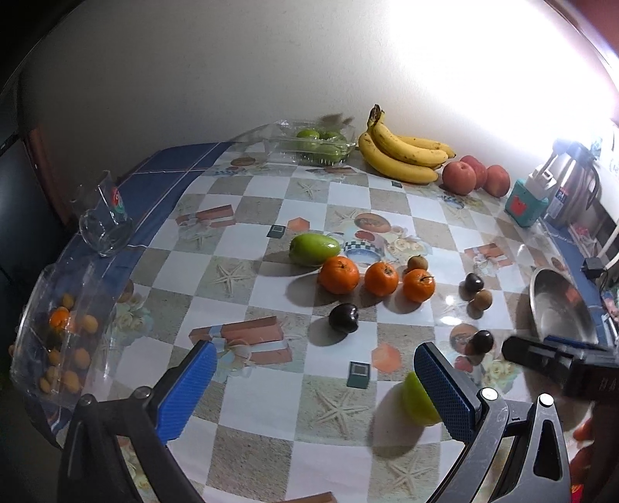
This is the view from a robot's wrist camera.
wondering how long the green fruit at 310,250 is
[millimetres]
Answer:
54 mm.
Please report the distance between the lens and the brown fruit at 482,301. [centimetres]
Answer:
23.1 cm.
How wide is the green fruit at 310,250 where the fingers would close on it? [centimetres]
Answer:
3.6 cm.
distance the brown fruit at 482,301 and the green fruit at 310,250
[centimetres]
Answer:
21.4 cm.
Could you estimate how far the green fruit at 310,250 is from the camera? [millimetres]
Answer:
250 mm.
